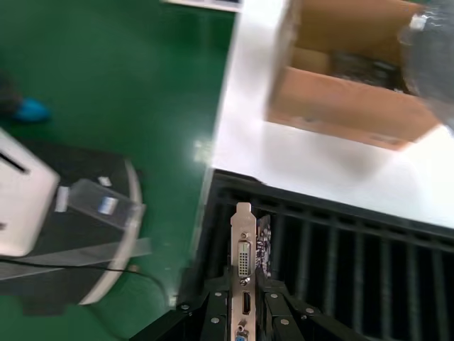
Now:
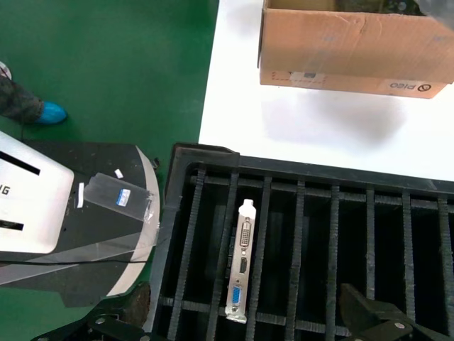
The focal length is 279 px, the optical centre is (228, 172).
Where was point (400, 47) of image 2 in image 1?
[383, 111]
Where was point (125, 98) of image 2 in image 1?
[112, 106]
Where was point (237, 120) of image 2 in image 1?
[245, 149]
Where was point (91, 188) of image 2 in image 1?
[75, 193]
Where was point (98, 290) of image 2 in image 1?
[72, 298]
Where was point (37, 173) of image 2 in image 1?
[26, 172]
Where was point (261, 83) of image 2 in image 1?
[266, 119]
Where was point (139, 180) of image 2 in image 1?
[123, 190]
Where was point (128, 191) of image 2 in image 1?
[112, 199]
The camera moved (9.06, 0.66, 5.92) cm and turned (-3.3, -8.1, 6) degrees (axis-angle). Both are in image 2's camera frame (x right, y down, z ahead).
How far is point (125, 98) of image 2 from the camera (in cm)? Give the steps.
Match in image 1: (112, 106)
Lens distortion: small
With the camera's turn undone = (112, 106) rotated by (3.3, 8.1, -6) degrees = (148, 103)
Disparity in x = 148 - 125 = 23 px
Pixels from centre = 148 - 228 = -80 px
Depth = (focal length * move right - pixels from centre * move ahead) / disparity = (279 * 9.06 - (-80) * 5.92) / 23 = (2527.74 - (-473.6)) / 23 = 3001.34 / 23 = 130.5 cm
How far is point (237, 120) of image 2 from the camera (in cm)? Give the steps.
Match in image 1: (245, 149)
Lens distortion: small
With the camera's turn undone = (245, 149) rotated by (3.3, 8.1, -6) degrees = (282, 128)
Disparity in x = 282 - 237 = 45 px
Pixels from centre = 282 - 228 = 54 px
Depth = (focal length * move right - pixels from centre * move ahead) / disparity = (279 * 9.06 - 54 * 5.92) / 45 = (2527.74 - 319.68) / 45 = 2208.06 / 45 = 49.1 cm
